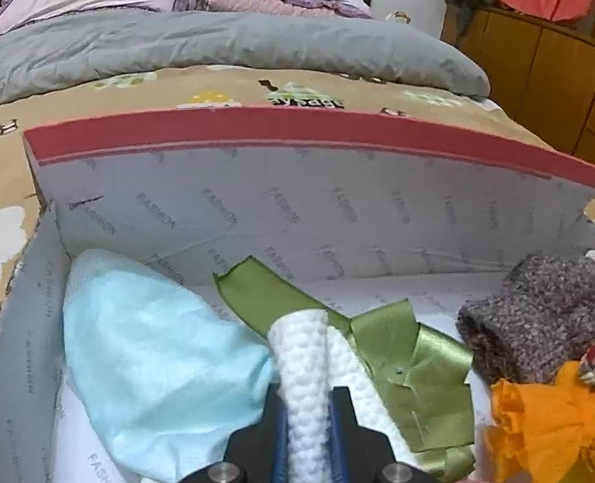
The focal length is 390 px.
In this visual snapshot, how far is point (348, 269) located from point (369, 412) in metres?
0.10

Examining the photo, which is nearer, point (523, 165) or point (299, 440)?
point (299, 440)

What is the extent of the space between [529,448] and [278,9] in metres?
1.37

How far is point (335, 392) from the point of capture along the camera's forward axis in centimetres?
10.6

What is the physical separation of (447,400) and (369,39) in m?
0.82

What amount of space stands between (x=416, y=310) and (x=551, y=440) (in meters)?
0.10

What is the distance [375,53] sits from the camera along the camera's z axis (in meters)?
0.76

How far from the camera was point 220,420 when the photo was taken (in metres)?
0.10

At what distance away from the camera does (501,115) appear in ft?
2.48

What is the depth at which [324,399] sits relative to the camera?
4.09 inches

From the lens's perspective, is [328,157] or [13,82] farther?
[13,82]

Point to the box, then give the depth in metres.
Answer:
(320, 194), 0.161 metres

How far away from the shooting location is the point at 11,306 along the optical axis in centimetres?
10.6

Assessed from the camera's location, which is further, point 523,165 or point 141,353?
point 523,165

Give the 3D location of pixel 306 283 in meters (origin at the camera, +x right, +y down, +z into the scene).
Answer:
(0.005, 0.021, 0.195)

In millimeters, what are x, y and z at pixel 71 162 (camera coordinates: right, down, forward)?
(-83, -32, 126)

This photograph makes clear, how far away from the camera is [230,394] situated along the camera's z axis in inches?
4.10

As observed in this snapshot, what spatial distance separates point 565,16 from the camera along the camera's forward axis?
48.99 inches
